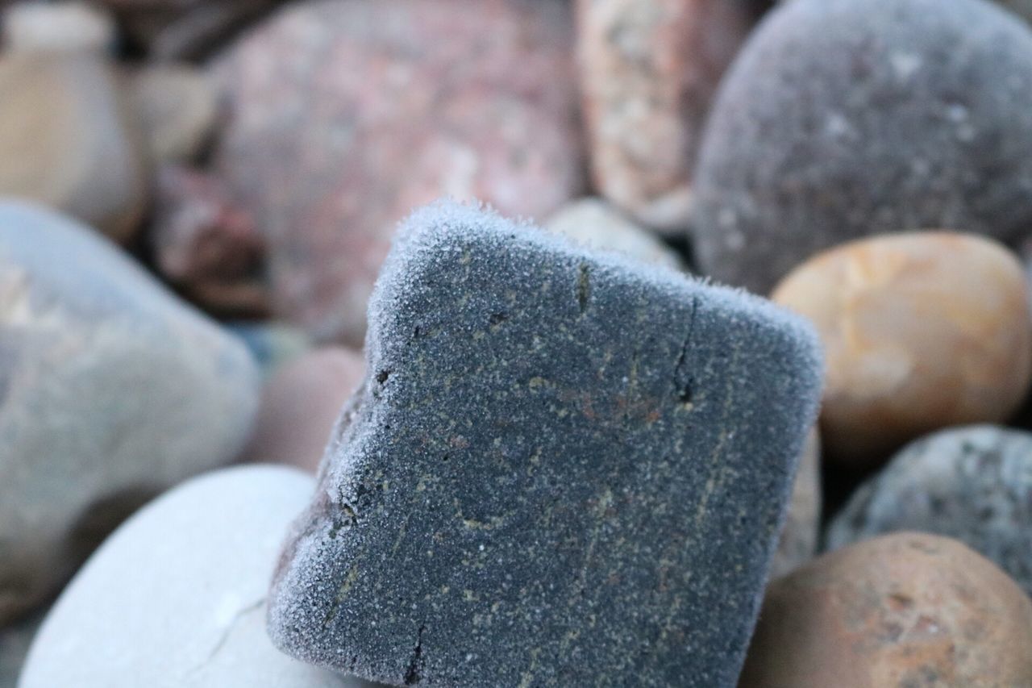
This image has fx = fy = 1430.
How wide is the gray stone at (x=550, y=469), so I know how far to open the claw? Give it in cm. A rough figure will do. 4 cm
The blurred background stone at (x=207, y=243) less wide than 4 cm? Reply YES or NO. YES
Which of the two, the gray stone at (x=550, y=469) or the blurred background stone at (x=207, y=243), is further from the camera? the blurred background stone
